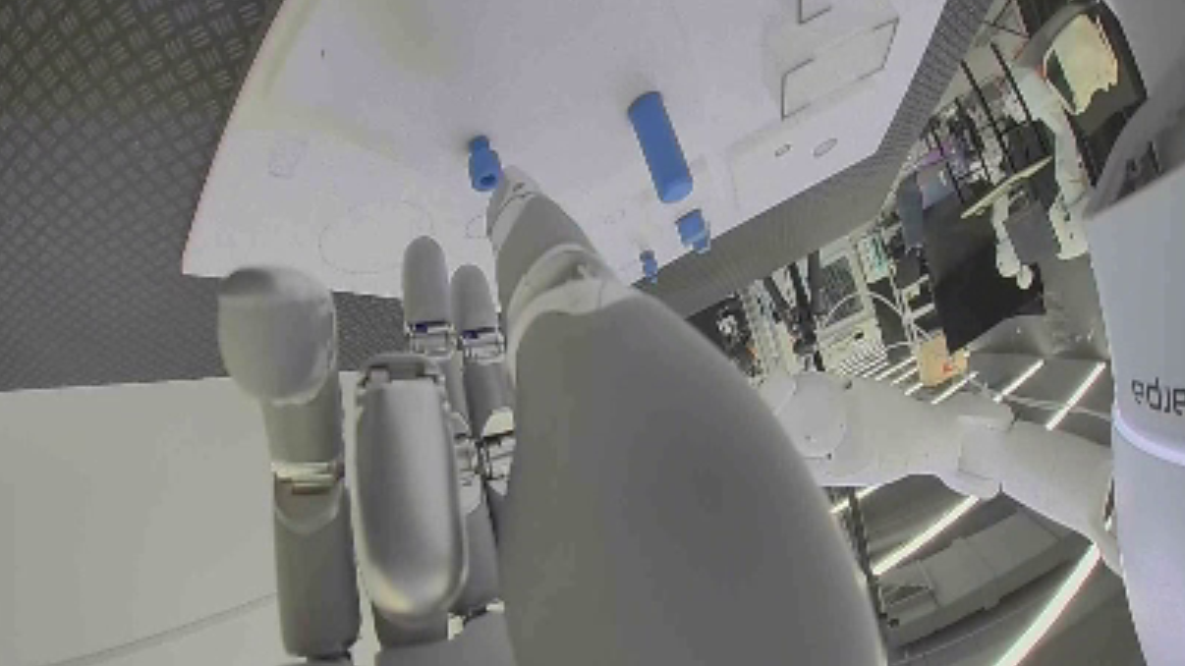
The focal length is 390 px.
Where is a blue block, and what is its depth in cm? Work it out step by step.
Pixel: (658, 142)
Opposite edges: (641, 99), (680, 198)
Apparent size = sqrt((680 - 641)**2 + (198 - 99)**2) = 106 px
True size ~ 4.0 cm
Depth = focal length * true size / apparent size = 390 * 4.0 / 106 = 14.7 cm
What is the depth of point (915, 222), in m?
1.49
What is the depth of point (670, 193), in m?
0.16
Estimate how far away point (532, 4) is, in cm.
10.6
